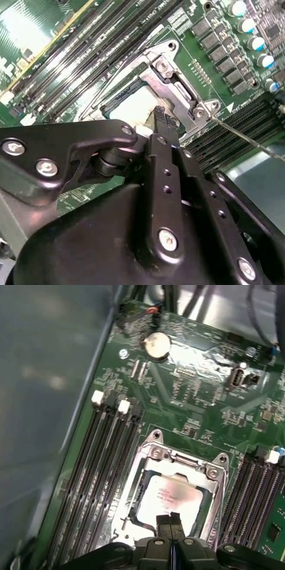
### Which has more distance from the camera: the point at (158, 542) or the point at (197, 481)?
The point at (197, 481)

### From the motherboard seen at (204, 386), how far is the point at (78, 360), in inches?
3.8 inches

### The round coin battery seen at (157, 343) and the point at (95, 327): distance, in inches?
1.8 inches

